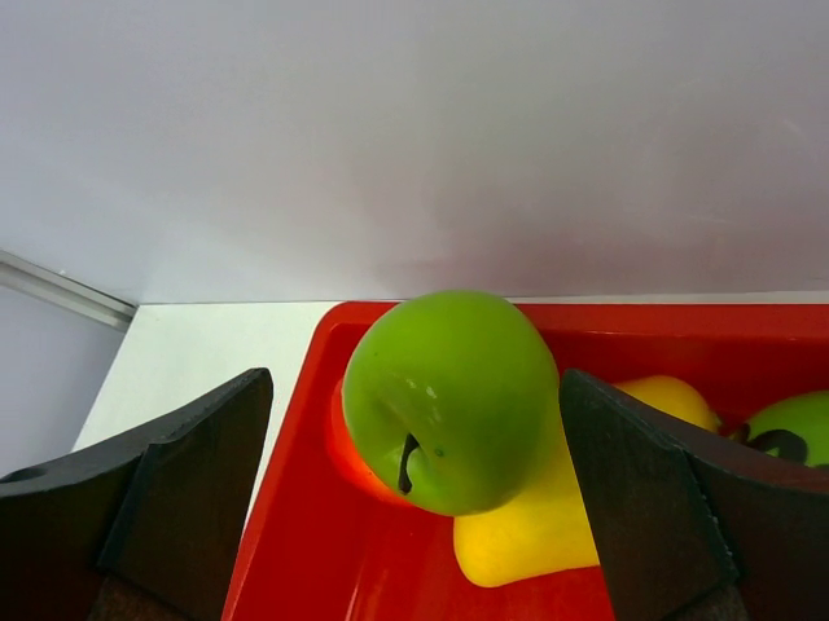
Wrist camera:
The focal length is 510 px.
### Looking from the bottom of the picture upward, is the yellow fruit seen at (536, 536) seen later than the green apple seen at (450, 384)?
no

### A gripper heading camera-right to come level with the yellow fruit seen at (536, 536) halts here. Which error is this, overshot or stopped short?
stopped short

